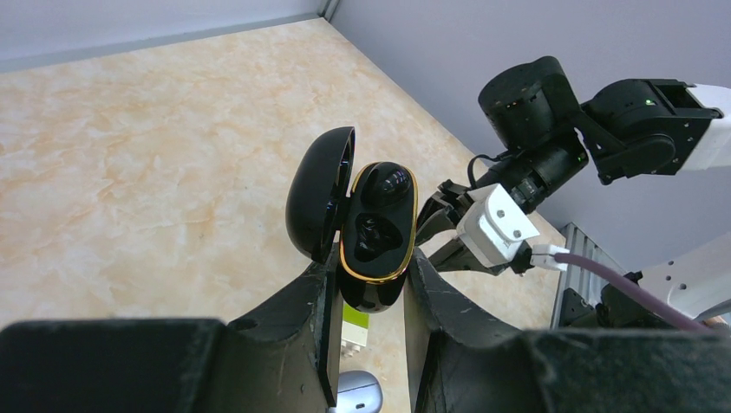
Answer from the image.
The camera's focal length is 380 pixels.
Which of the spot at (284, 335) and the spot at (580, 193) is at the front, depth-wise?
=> spot at (284, 335)
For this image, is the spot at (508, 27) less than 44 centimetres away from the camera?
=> no
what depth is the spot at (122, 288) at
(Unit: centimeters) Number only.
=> 33.1
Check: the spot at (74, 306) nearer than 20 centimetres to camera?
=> no
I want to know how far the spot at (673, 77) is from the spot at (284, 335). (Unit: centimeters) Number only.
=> 80.6
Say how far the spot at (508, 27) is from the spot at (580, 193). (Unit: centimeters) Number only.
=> 37.4
